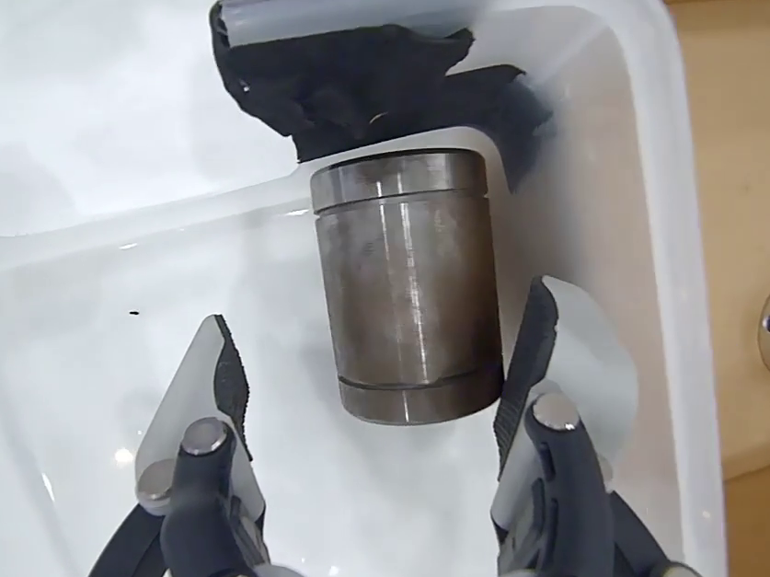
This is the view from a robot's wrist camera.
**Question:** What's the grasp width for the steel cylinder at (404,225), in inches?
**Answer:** 1.8 inches

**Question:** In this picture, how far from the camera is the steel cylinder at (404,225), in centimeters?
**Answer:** 10.9 centimeters

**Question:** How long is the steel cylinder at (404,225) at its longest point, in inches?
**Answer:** 2.7 inches

